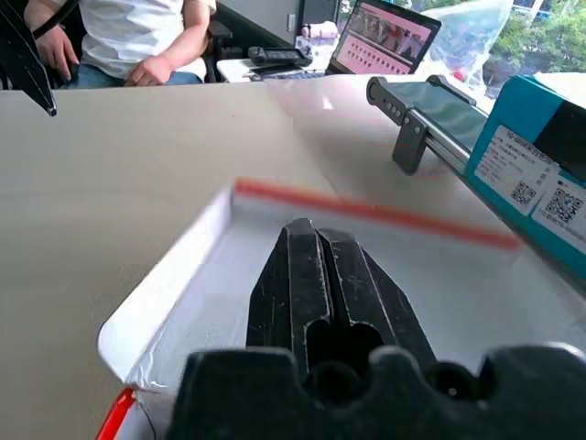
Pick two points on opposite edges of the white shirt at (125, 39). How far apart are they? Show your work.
True span ≈ 24.9 cm
Edge pixels: (83, 39), (175, 39)
Apparent span = 175 − 83 = 92 px
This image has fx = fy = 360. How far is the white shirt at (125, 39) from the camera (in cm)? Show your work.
Depth = focal length × true span / apparent span = 360 × 24.9 / 92 = 97.4 cm
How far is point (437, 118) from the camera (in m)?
0.377
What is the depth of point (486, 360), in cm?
6.3
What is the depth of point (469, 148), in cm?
32.0
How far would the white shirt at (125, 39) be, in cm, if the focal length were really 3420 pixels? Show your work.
Depth = focal length × true span / apparent span = 3420 × 24.9 / 92 = 925.6 cm
